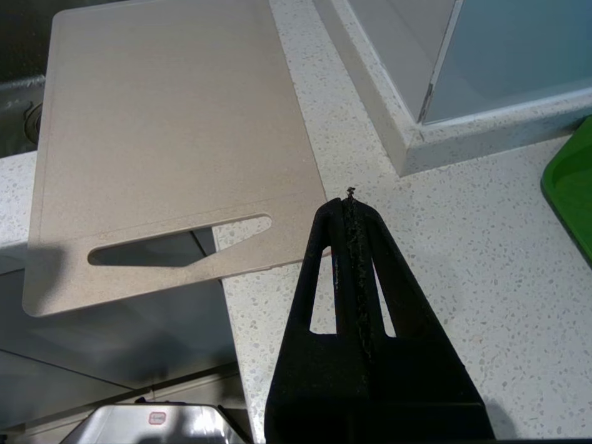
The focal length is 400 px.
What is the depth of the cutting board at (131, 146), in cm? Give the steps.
Actual span ≈ 24.2 cm
Endpoints: (36, 167), (300, 111)
Span in pixels = √((300 - 36)² + (167 - 111)²) = 270 px
Distance = focal length × actual span / span in pixels = 400 × 24.2 / 270 = 35.9 cm
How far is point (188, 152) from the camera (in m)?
0.36
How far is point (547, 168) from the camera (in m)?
0.33
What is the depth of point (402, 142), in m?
0.32
